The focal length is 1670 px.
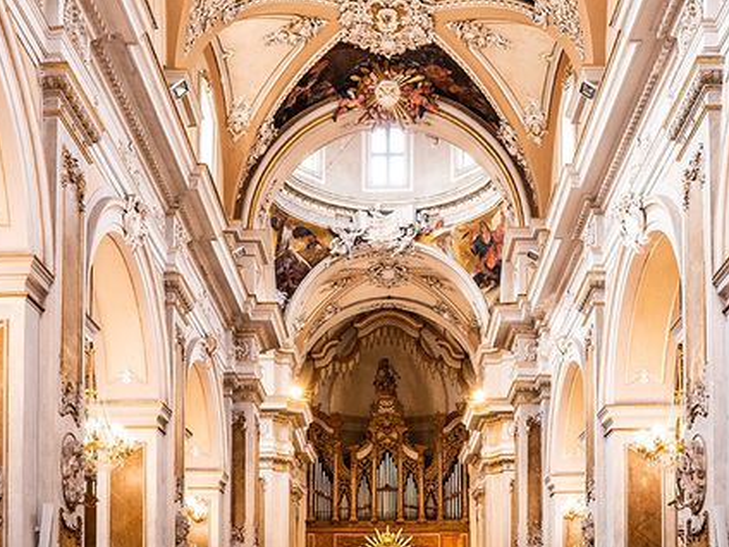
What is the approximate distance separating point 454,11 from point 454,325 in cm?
1917

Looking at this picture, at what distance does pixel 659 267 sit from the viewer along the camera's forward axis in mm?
17401

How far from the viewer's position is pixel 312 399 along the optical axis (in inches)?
1836

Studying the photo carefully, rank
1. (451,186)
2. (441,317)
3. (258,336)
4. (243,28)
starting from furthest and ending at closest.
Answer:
(441,317) → (451,186) → (258,336) → (243,28)

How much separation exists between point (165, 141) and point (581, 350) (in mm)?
6461

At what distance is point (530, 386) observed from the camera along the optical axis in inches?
1096

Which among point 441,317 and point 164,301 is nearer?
point 164,301

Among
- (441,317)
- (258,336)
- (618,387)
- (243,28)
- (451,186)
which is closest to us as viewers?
(618,387)

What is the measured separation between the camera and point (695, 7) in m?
13.6

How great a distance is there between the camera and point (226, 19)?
20500mm

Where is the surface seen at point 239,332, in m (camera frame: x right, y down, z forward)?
(-2.12, 1.01, 28.41)

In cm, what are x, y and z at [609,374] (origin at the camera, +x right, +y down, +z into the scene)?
(278, 114, 1890)

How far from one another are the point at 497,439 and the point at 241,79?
43.6 feet

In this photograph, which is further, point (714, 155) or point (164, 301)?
point (164, 301)

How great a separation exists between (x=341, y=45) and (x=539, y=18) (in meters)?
4.91

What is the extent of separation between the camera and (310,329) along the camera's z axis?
136 ft

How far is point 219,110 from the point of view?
80.6 feet

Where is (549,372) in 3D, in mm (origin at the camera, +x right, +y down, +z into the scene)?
(2905, 1554, 26176)

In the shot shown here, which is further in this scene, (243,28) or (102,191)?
(243,28)

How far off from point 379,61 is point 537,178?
10.2 feet

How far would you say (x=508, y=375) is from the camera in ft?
111

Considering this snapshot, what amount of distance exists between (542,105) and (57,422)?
1348cm

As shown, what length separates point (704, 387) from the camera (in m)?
12.9
